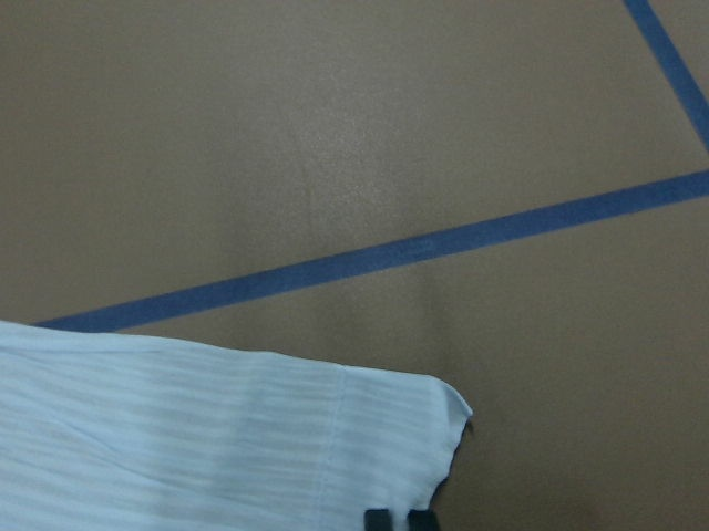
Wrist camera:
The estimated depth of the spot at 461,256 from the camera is 7.5 inches.
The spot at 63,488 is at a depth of 6.7 inches.
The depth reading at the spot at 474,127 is 8.3 inches.
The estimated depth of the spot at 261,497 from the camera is 6.5 inches.
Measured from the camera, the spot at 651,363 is 6.7 inches away.
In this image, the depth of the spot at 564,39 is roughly 8.8 inches.
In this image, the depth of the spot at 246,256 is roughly 7.8 inches.
